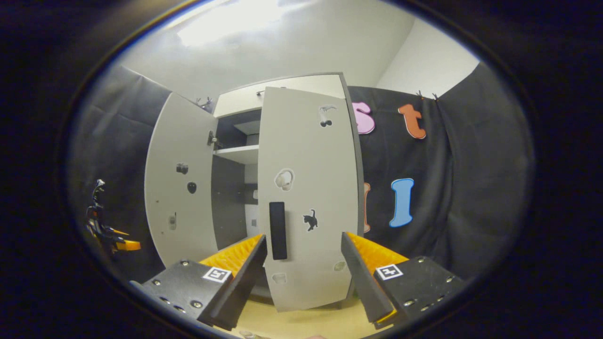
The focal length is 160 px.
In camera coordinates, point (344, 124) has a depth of 40cm.
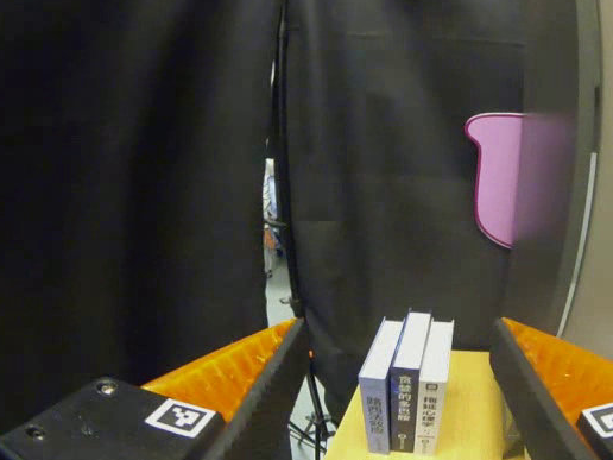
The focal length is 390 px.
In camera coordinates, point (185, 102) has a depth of 53cm.
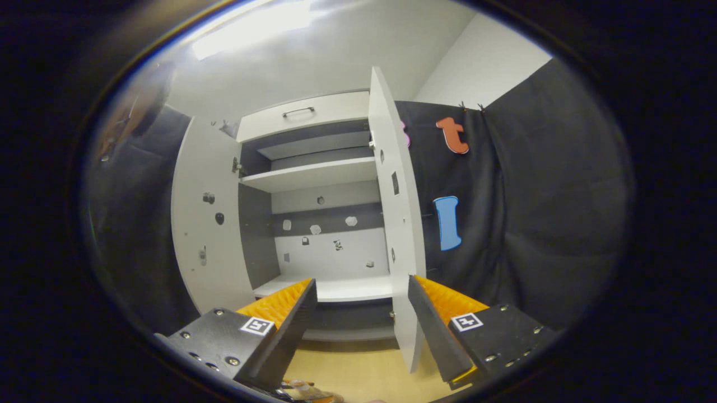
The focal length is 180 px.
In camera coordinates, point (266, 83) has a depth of 143cm.
